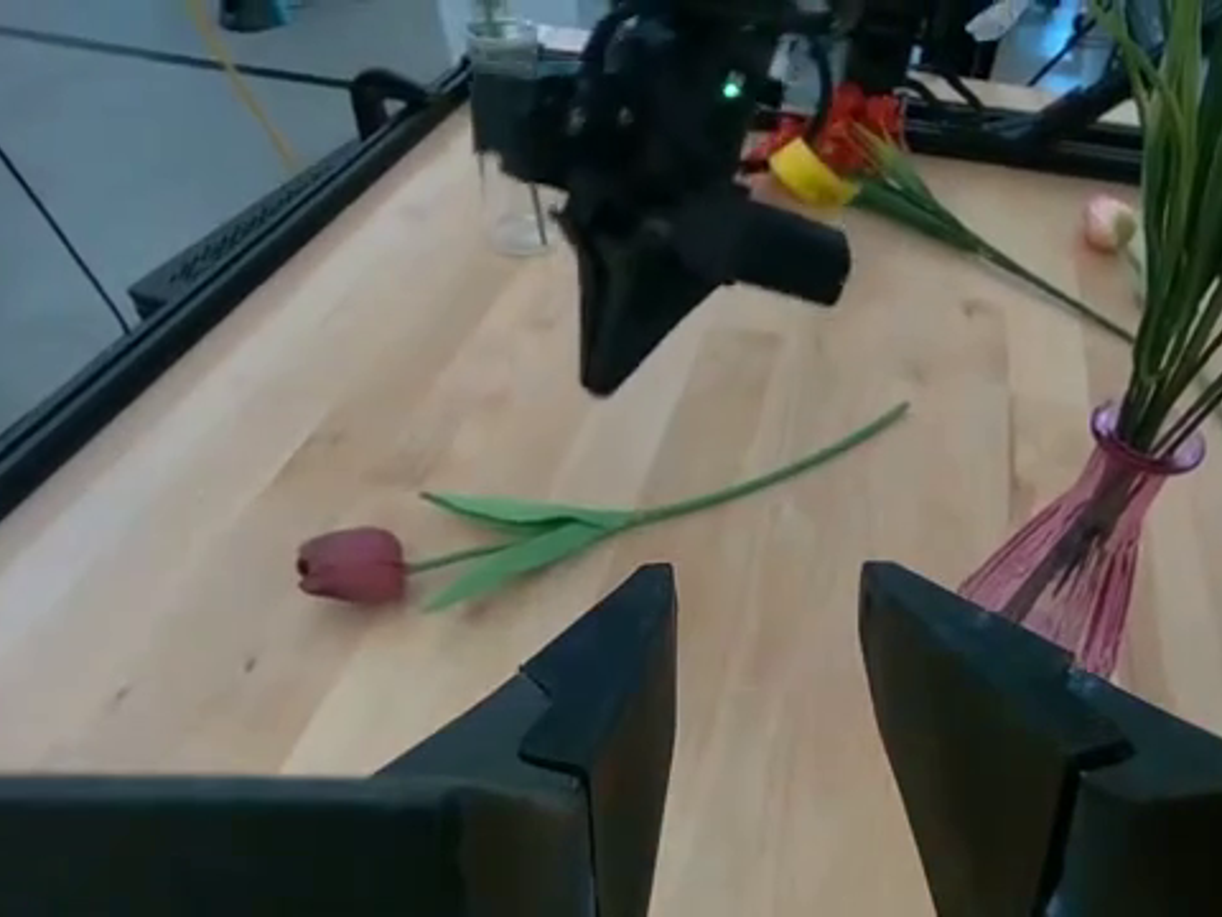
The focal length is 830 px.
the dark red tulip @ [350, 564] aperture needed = 3.3 centimeters
